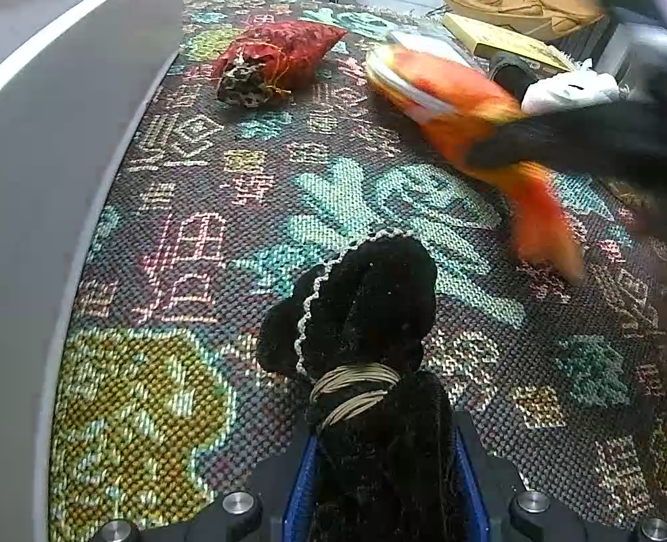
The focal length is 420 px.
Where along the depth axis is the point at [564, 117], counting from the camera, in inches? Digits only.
4.8
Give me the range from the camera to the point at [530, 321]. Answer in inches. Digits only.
7.5
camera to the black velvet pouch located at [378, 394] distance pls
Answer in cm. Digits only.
9.9
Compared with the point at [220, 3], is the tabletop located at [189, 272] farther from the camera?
no
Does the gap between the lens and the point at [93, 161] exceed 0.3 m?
no
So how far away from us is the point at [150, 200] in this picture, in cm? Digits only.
20.5
